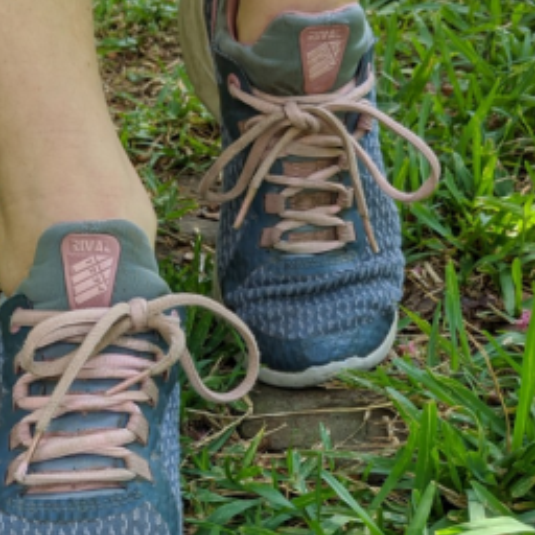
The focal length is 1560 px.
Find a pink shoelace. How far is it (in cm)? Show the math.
Pixel: (118, 377)
Endpoints: (5, 475), (218, 304)
Span in pixels = sqrt((218 - 5)^2 + (475 - 304)^2) = 273 px
Actual span: about 10.8 cm
Distance from the camera = focal length * actual span / span in pixels = 1560 * 10.8 / 273 = 61.7 cm
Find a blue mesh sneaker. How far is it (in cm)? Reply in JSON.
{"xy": [72, 479], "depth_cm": 60.3}
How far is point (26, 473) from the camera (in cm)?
60.6
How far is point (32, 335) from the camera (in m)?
0.618
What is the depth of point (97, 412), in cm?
61.9
